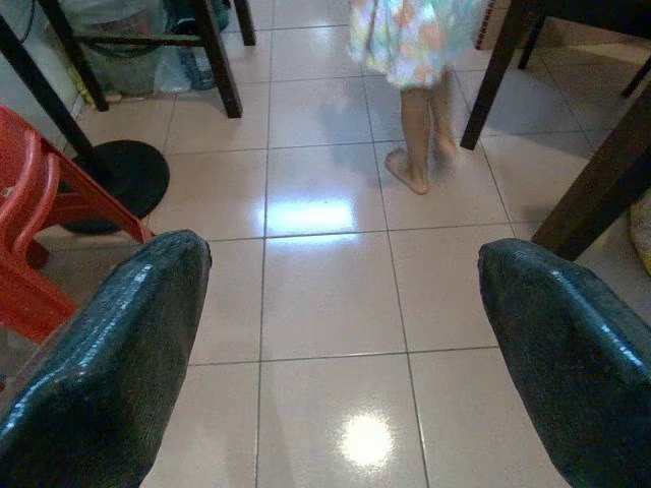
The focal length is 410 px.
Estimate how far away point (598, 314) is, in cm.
6.3
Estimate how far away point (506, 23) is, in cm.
78.1
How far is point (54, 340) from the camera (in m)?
0.058
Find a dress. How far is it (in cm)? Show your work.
Location: (408, 40)
Opposite edges: (350, 44), (468, 44)
Apparent size = 468 - 350 = 118 px
Physical size ≈ 19.8 cm
Distance from the camera = focal length * physical size / apparent size = 410 * 19.8 / 118 = 68.8 cm
